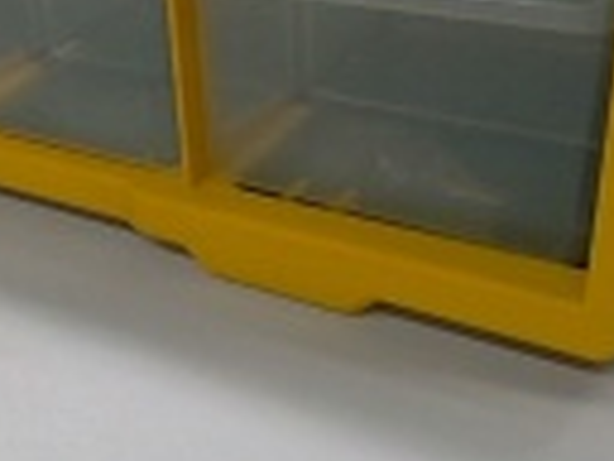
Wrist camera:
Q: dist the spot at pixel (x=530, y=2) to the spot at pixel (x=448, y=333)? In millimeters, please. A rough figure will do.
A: 95 millimetres
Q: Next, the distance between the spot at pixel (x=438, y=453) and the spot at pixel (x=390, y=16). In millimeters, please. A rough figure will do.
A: The distance is about 107 millimetres.
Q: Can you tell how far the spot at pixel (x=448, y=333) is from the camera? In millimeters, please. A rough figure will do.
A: The depth is 295 millimetres.
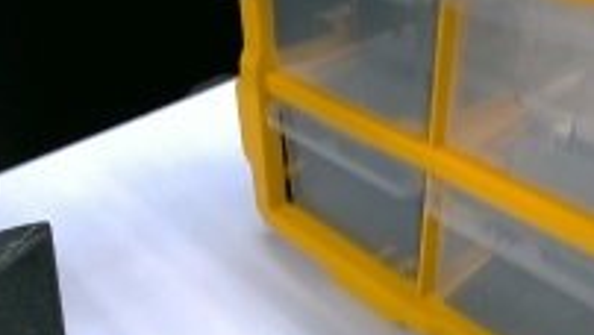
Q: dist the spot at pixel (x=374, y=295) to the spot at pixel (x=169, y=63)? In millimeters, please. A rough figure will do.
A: 1384 millimetres
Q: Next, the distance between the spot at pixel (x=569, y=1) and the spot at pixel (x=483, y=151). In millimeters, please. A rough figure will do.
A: The distance is about 76 millimetres.
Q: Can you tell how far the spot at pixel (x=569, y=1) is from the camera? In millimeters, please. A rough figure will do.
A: The depth is 222 millimetres.
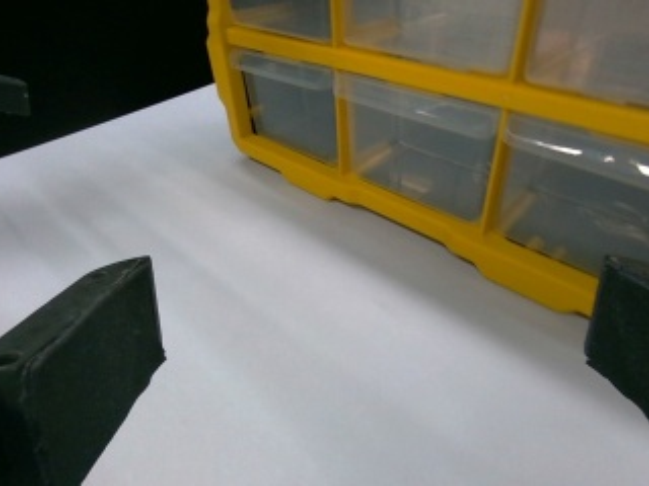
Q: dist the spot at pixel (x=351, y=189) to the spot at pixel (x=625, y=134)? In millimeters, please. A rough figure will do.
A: 186 millimetres
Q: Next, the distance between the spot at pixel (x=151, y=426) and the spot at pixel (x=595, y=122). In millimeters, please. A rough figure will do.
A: The distance is about 252 millimetres.
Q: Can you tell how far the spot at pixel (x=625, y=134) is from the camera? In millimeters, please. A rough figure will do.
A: The depth is 186 millimetres.
